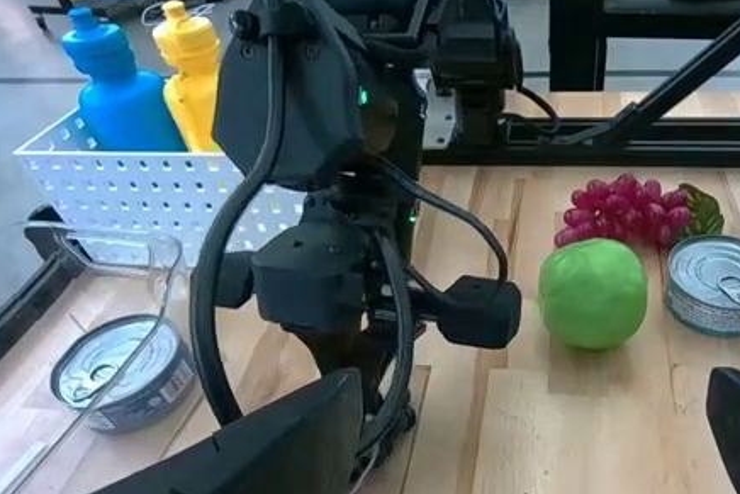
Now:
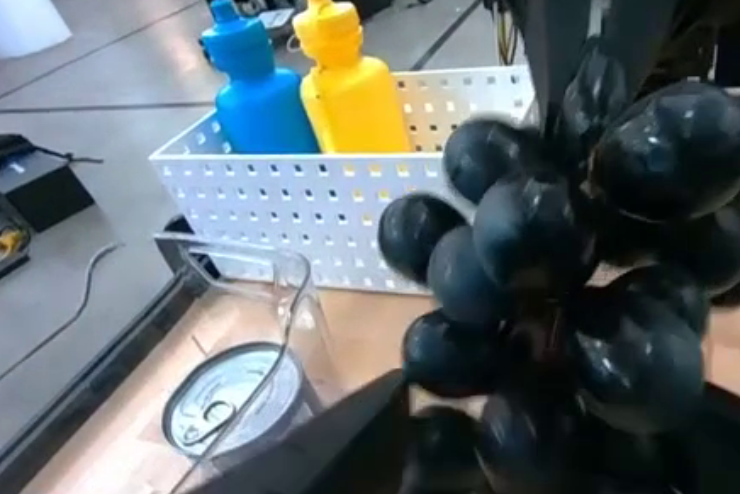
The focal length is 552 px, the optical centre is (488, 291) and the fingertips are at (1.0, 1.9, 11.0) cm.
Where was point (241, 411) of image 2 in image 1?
[125, 371]
